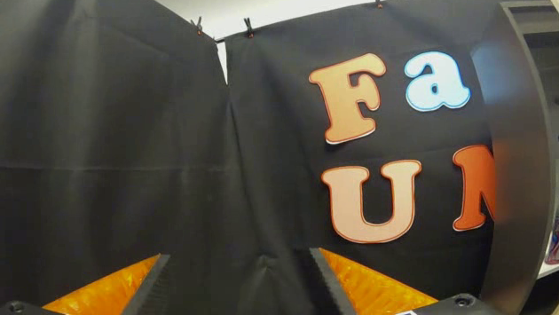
Check whether the distance from the camera to the spot at (129,112) is below 300 millimetres. (Y/N)
Answer:
N
Figure out whether the spot at (295,83) or the spot at (187,288) is nearer the camera.
Answer:
the spot at (187,288)
what is distance between the spot at (295,83) and the spot at (223,177)
Roughly is fine.
Answer:
about 481 millimetres
Report the depth difference of the spot at (223,177) with respect to the spot at (16,38). Roughly is fine.
Answer:
about 676 millimetres
farther from camera: the spot at (434,159) or the spot at (87,82)?
Answer:
the spot at (434,159)
What is the direct line distance between the spot at (16,38) and the spot at (87,82)? Roughly is fine.
Answer:
about 192 millimetres
